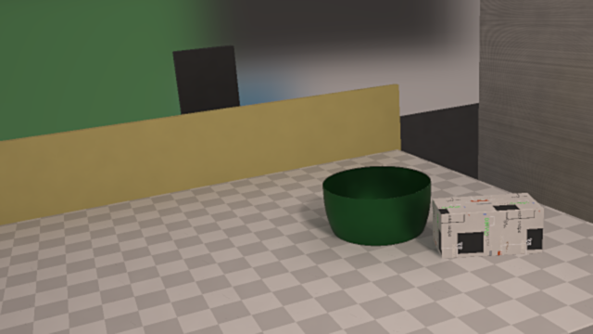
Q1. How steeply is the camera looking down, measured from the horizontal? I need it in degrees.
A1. 16

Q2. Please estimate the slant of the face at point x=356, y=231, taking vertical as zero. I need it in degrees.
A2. 12

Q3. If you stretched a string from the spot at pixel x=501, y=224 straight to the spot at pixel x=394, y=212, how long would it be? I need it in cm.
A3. 18.6

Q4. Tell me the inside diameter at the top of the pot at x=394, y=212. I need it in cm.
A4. 21.2

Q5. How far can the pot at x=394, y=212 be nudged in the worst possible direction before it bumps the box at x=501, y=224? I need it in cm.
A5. 1.7

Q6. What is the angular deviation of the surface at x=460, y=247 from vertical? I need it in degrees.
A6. 0

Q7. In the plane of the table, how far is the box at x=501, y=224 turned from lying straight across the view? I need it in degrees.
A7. 2

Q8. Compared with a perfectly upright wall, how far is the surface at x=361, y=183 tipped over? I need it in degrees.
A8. 4

